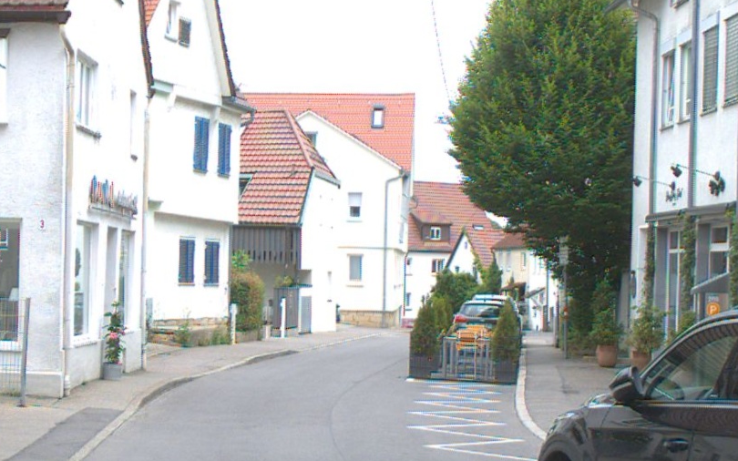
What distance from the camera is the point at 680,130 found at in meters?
30.5

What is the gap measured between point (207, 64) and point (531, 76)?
318 inches

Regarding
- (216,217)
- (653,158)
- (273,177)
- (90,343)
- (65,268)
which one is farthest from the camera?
(273,177)

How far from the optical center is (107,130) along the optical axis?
22.5 m

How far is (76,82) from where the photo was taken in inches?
781

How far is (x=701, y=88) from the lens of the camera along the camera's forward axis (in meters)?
29.1

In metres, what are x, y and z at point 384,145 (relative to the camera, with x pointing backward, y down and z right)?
(-79.10, -4.32, 0.76)

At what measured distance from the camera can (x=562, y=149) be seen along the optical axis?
34.5 metres

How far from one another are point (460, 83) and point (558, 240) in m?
4.63

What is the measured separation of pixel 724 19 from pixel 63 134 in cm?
1357

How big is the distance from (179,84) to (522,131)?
8.32 m

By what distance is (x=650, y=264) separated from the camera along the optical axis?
32.0 m

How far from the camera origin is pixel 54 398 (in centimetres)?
1937

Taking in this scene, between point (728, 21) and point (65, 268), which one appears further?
point (728, 21)

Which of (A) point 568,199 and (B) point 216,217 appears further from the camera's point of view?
(B) point 216,217

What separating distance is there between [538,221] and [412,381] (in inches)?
455

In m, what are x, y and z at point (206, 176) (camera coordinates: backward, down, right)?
(-37.98, -1.35, -4.22)

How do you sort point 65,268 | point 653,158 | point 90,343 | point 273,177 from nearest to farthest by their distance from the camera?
point 65,268 < point 90,343 < point 653,158 < point 273,177

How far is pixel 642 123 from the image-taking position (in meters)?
33.8

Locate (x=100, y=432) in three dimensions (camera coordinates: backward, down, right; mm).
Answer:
(-16037, 2132, -2963)

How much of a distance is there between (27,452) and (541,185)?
22463 mm

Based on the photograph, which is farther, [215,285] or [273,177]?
[273,177]

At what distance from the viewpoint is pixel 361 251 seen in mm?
73167
